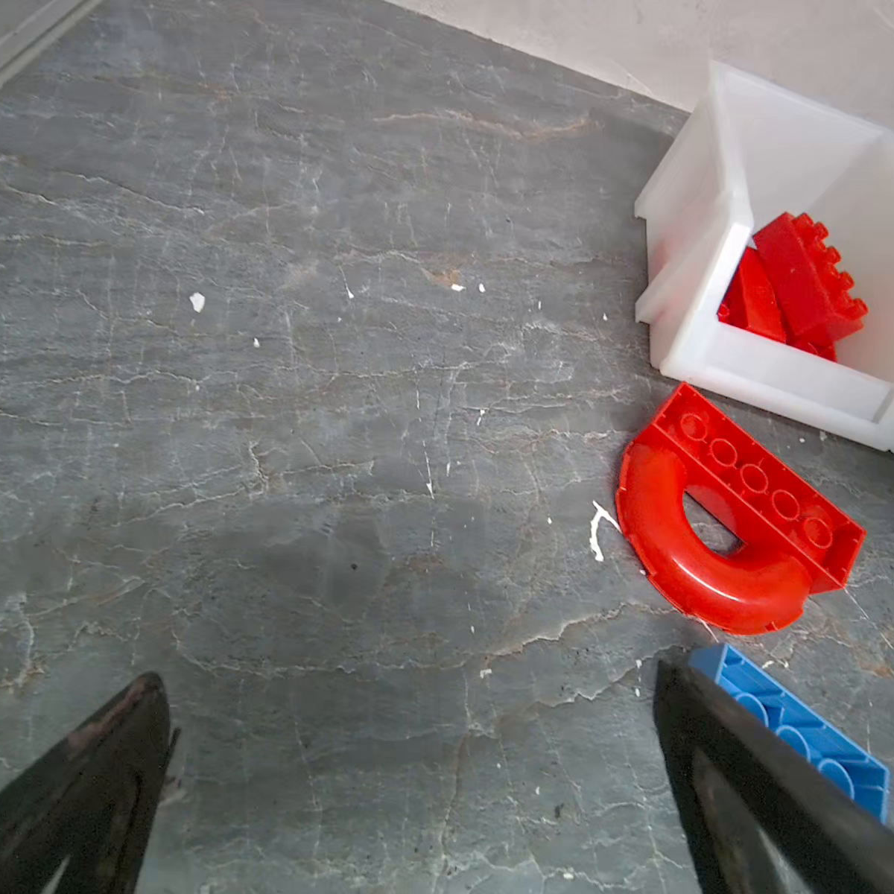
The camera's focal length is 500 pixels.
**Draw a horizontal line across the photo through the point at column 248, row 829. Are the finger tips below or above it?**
Above

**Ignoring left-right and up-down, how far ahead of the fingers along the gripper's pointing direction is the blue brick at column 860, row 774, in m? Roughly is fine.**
0.04 m

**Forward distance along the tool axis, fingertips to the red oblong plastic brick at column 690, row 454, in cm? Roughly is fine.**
13 cm

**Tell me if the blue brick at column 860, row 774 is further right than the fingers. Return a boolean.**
True

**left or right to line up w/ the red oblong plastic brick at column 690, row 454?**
Right

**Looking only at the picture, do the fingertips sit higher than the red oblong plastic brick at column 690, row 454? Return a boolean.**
False

